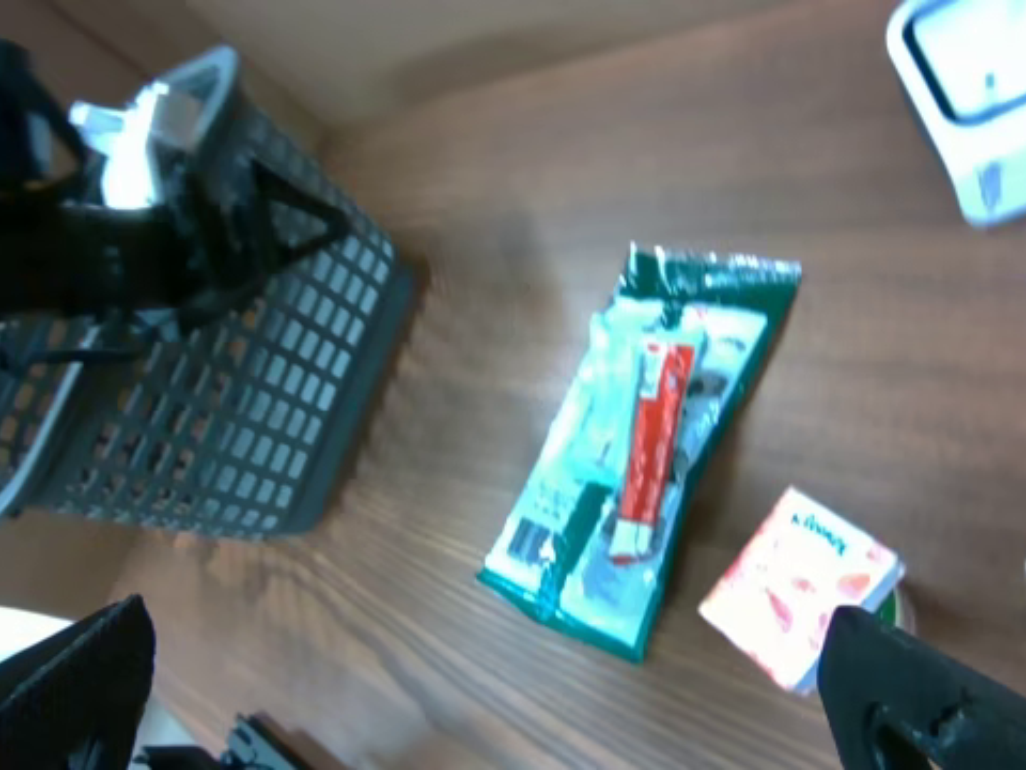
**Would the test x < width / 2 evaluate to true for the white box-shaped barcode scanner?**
no

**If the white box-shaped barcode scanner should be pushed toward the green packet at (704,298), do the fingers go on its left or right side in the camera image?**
right

